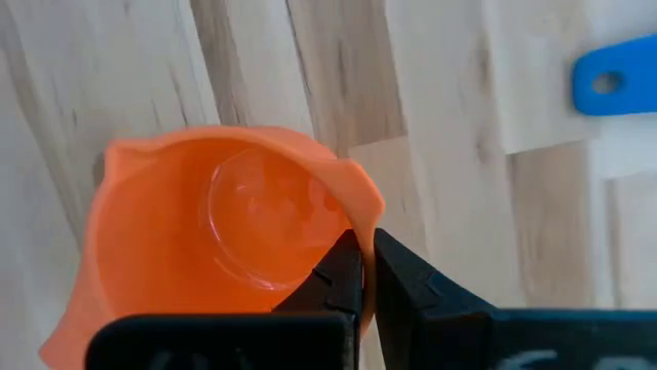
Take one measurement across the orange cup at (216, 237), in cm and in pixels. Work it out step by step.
Physical size: about 8.9 cm
Edge pixels: (83, 255), (378, 217)
Size in pixels = sqrt((378 - 83)^2 + (255 - 217)^2) = 297 px
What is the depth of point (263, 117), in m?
0.163
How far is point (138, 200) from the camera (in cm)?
10.8
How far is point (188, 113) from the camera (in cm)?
16.5
